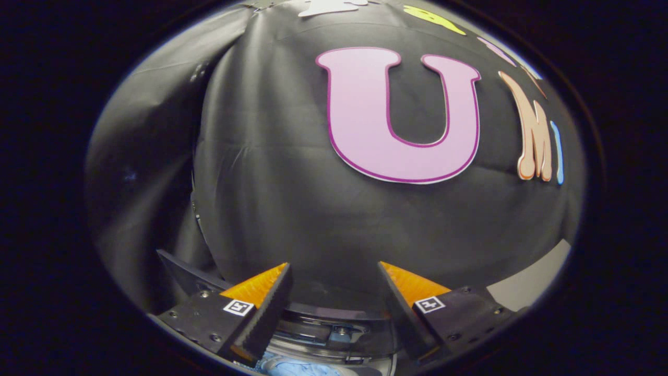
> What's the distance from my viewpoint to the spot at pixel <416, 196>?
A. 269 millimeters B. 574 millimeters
A.
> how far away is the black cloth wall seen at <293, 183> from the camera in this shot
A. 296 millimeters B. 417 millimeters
A.
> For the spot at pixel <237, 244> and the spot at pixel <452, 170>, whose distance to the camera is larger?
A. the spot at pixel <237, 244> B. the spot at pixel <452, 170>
A.
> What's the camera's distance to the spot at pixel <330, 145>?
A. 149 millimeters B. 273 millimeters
B.
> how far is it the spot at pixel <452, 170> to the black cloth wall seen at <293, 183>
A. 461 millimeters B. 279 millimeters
B.
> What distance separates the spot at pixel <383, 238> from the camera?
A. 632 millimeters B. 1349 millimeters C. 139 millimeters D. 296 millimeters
D.
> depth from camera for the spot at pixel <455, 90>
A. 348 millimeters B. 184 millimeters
B.
